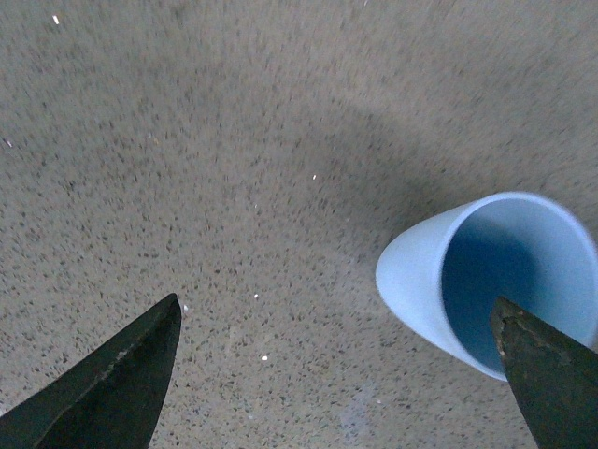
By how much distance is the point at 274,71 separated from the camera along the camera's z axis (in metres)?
0.256

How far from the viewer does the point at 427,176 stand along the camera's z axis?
0.858ft

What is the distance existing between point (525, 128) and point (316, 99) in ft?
0.526

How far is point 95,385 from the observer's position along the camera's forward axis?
6.6 cm

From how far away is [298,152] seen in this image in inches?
9.86

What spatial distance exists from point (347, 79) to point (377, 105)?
29 mm

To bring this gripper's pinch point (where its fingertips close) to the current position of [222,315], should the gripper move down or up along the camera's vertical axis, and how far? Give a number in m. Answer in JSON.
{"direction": "down", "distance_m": 0.032}

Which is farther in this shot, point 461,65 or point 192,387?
point 461,65

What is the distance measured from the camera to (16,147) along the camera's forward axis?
0.746 feet

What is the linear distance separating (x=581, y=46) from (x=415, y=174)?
0.597 feet

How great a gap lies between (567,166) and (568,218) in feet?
0.514

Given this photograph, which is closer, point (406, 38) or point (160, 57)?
point (160, 57)

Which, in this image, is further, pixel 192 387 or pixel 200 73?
pixel 200 73

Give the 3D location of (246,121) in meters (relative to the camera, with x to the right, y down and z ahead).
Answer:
(-0.035, -0.072, 0.248)

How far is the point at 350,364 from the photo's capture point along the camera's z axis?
0.794ft

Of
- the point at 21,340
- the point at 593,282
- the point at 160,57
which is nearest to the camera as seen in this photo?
the point at 593,282

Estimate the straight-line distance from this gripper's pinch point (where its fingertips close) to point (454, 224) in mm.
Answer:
78

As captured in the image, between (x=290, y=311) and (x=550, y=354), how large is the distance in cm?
17.3

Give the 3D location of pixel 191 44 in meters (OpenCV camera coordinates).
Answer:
(-0.073, -0.125, 0.250)

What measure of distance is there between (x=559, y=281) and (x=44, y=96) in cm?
30.8

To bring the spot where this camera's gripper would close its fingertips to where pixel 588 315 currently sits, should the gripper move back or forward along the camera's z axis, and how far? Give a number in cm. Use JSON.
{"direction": "forward", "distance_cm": 5.5}

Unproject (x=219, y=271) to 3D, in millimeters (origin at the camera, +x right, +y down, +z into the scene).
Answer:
(-50, 26, 236)

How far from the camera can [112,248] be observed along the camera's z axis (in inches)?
8.99

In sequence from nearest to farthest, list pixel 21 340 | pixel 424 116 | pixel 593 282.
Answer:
pixel 593 282, pixel 21 340, pixel 424 116

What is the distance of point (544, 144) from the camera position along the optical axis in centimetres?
27.8

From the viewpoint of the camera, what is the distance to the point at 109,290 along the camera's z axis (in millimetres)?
226

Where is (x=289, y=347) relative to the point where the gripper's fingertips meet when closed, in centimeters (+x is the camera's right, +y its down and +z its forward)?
(-1.5, 5.3, 13.6)
